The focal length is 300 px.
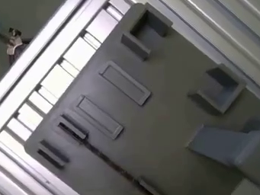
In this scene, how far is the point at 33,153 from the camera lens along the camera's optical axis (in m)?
0.316

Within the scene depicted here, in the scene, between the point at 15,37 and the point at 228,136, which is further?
the point at 15,37

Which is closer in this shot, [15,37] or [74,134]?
[74,134]

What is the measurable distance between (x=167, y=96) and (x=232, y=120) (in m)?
0.077

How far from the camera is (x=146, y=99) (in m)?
0.327

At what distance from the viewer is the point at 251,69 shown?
35.4 cm

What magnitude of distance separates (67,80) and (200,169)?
0.178m

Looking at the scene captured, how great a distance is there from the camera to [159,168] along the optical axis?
1.093 feet

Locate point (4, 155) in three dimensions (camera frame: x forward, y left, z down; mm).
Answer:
(326, 143, 65)

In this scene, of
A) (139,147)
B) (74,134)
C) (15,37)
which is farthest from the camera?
(15,37)

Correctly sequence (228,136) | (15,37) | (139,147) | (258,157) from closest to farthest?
(258,157) → (228,136) → (139,147) → (15,37)

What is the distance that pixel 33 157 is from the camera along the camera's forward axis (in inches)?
12.43

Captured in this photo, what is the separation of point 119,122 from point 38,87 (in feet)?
0.327

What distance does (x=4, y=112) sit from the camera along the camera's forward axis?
32.8 centimetres

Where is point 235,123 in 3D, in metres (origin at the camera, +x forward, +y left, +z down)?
(0.343, -0.115, 0.030)

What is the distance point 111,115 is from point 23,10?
937 mm

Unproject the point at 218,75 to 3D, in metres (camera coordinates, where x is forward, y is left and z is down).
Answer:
(0.326, -0.090, -0.021)

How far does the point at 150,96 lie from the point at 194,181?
10.7cm

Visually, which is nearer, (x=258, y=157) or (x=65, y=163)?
(x=258, y=157)

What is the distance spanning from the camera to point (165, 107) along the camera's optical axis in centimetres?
33.6

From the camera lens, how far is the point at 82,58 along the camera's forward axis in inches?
13.35

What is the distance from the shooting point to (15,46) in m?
0.802

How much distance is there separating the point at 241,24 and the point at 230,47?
2.8cm
